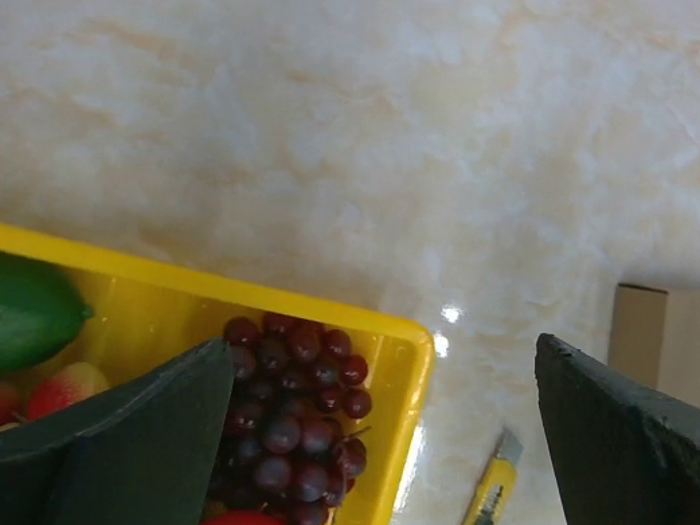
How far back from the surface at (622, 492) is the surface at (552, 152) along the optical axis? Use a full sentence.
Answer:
Along the optical axis, the surface at (552, 152) is offset behind the surface at (622, 492) by 28.0 cm.
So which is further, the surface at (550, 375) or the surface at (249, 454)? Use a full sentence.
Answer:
From the camera's viewpoint, the farther of the surface at (550, 375) and the surface at (249, 454) is the surface at (249, 454).
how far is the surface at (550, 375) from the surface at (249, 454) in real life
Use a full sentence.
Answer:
The estimated distance from the surface at (550, 375) to the surface at (249, 454) is 19.7 cm.
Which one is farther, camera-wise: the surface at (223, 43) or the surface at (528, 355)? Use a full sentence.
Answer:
Looking at the surface at (223, 43) and the surface at (528, 355), the one further back is the surface at (528, 355).
